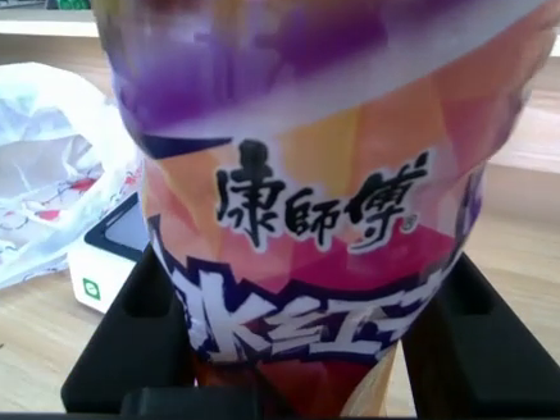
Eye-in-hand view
How far does the point at (46, 103) lie from the point of view of this shot?
=> about 536 mm
Tell me the distance from the camera to the point at (245, 359).
=> about 76 mm
Estimate depth: the point at (502, 164).
=> about 526 mm
Identify whichever of the point at (481, 254) and the point at (281, 307) lies farther from the camera.
=> the point at (481, 254)
Tell which is farther away: the point at (91, 121) or the point at (351, 255).
=> the point at (91, 121)
What's the straight distance from the point at (46, 103) over to the point at (245, 359)?
=> about 575 mm
